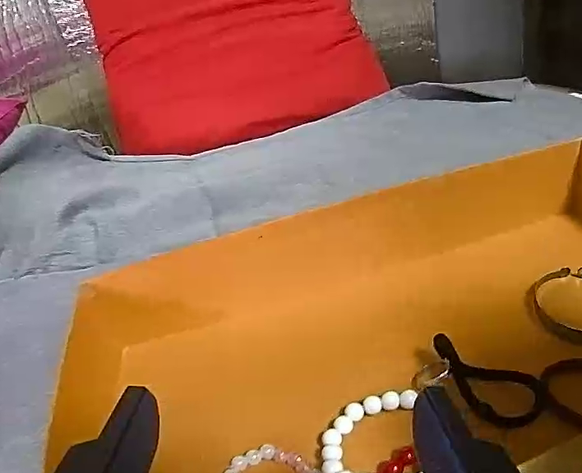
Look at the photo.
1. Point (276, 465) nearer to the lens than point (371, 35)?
yes
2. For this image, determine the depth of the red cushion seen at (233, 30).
0.690 m
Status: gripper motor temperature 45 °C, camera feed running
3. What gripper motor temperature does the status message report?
The gripper motor temperature is 45 °C.
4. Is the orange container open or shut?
It is open at the top.
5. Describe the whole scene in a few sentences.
An orange box or tray holding beaded bracelets, a black looped band and other small pieces of jewellery sits on a grey-blue cloth. Behind it is a red cushion, with a shiny, silvery surface further back. Two dark gripper fingers reach in from the bottom of the view.
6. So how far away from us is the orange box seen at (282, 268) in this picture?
0.320 m
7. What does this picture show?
It shows a gripper's view of bracelets and other small accessories in an orange container, with grey-blue fabric and a red cushion behind.
